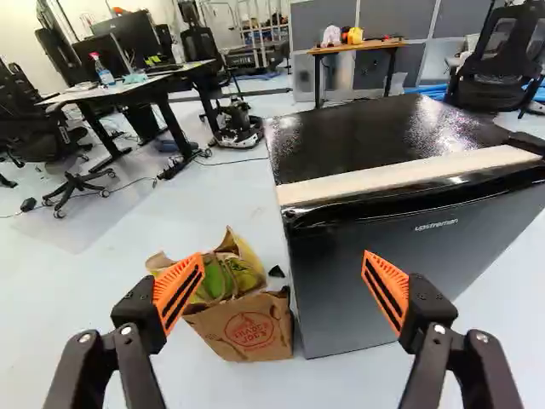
**What's the 3D distance pixel (59, 257) to the brown paper bag seen at (251, 328)?**
155.9 cm.

**Taking 130 cm as the threshold, is the yellow bag seen at (242, 268) beyond it from the camera? Answer yes or no.**
No.

**Quick one: depth of pixel (191, 194)?**
170.2 cm.

**Estimate depth: the fridge seen at (341, 290).**
41.2 cm.

